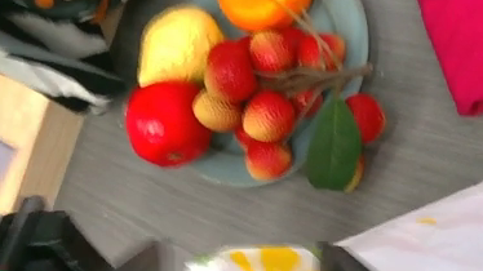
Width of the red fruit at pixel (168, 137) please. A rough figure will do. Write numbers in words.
Fifty-nine millimetres
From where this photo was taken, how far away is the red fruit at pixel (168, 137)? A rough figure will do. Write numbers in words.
Four hundred eighteen millimetres
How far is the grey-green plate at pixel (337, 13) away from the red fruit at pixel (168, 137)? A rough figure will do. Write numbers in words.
One hundred seventy-three millimetres
